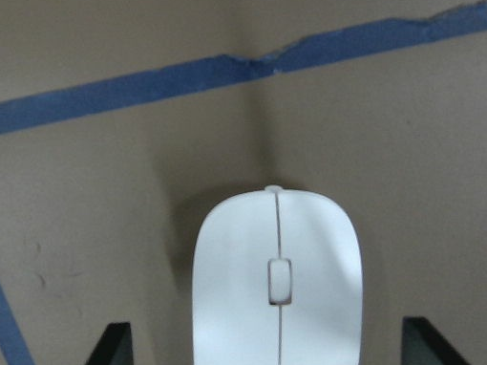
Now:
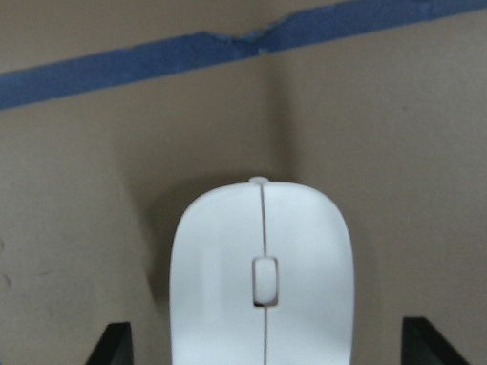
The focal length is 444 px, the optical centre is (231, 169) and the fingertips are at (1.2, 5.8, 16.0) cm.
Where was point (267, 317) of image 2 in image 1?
[281, 315]
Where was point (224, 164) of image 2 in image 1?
[242, 174]
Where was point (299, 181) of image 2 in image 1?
[310, 189]
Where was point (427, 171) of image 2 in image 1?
[430, 180]
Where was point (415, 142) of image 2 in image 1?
[419, 154]
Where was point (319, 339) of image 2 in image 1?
[329, 336]
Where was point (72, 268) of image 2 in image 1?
[101, 270]
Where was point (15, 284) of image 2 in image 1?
[49, 284]
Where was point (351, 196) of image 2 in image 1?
[359, 203]
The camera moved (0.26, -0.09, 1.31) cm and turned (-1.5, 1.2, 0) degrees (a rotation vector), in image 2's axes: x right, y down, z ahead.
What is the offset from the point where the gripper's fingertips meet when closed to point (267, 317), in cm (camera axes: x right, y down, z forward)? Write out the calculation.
Same point in image 1: (281, 315)
Lens distortion: small
With the camera's turn undone = (281, 315) rotated by (1.5, -1.2, 0) degrees = (271, 302)
Disparity in y = 302 − 317 = -15 px
Pixels from centre = 302 − 169 = 133 px
Depth = (focal length × move down − pixels from centre × move ahead) / disparity = (444 × (-0.09) − 133 × 1.31) / (-15) = (-39.96 − 174.23) / (-15) = -214.19 / (-15) = 14.3 cm
Right of the camera = (x − centre x) × depth / focal length = (267 − 231) × 14.3 / 444 = 1.2 cm
Down from the camera = (y − centre y) × depth / focal length = (317 − 169) × 14.3 / 444 = 4.8 cm
From the fingertips = (right, down, depth) − fingertips = (1.2, 4.8, 14.3) − (1.2, 5.8, 16.0) = (0.0, -1.0, -1.7) cm
Between the fingers? maybe
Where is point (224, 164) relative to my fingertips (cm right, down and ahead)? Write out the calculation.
Same point in image 1: (242, 174)
Lens distortion: small
With the camera's turn undone = (242, 174) rotated by (1.5, -1.2, 0) degrees = (233, 162)
Disparity in x = 233 − 224 = 9 px, too small to triangulate
Depth ≈ 14.2 cm
Right of the camera = (x − centre x) × depth / focal length = (224 − 231) × 14.2 / 444 = -0.2 cm
Down from the camera = (y − centre y) × depth / focal length = (164 − 169) × 14.2 / 444 = -0.2 cm
From the fingertips = (right, down, depth) − fingertips = (-0.2, -0.2, 14.2) − (1.2, 5.8, 16.0) = (-1.4, -6.0, -1.8) cm
Between the fingers? no
